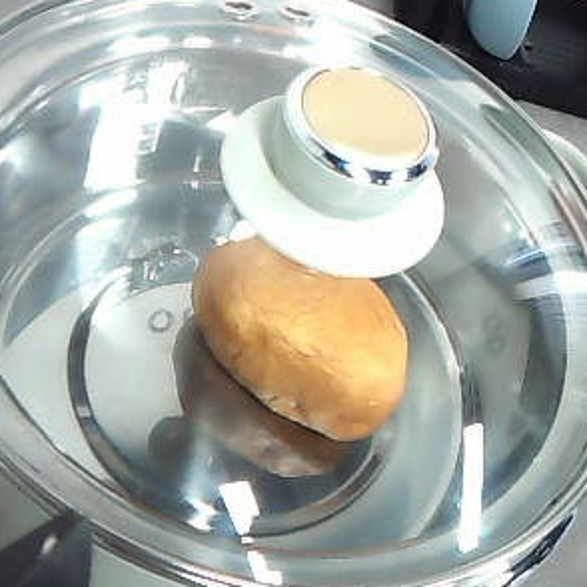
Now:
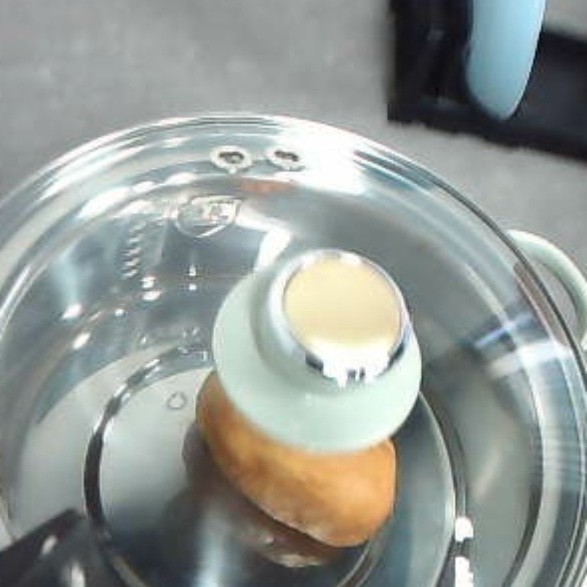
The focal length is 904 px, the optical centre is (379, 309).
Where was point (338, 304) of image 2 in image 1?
[361, 114]
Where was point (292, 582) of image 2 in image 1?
[290, 487]
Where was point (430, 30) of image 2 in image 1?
out of view
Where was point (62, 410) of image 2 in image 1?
[46, 290]
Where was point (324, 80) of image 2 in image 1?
hidden
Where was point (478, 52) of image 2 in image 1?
out of view
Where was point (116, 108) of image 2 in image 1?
hidden
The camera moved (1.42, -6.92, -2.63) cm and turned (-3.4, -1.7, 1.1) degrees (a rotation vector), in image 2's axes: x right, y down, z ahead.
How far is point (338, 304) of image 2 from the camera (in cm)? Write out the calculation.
Same point in image 1: (361, 114)
Lens distortion: small
Corrected for the turn = (361, 114) rotated by (3.4, 1.7, -1.1) degrees = (383, 57)
Shift in y = 57 - 304 = -247 px
Pixels from centre = 57 - 309 = -252 px
Depth = (focal length * move down - pixels from centre * move ahead) / shift = (904 * (-6.92) - (-252) * (-2.63)) / (-247) = (-6255.68 - 662.76) / (-247) = -6918.44 / (-247) = 28.0 cm
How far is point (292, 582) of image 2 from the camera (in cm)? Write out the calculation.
Same point in image 1: (290, 487)
Lens distortion: small
Corrected for the turn = (290, 487) rotated by (3.4, 1.7, -1.1) degrees = (321, 433)
Shift in y = 433 - 582 = -149 px
Pixels from centre = 433 - 309 = 124 px
Depth = (focal length * move down - pixels from centre * move ahead) / shift = (904 * (-6.92) - 124 * (-2.63)) / (-149) = (-6255.68 - (-326.12)) / (-149) = -5929.56 / (-149) = 39.8 cm
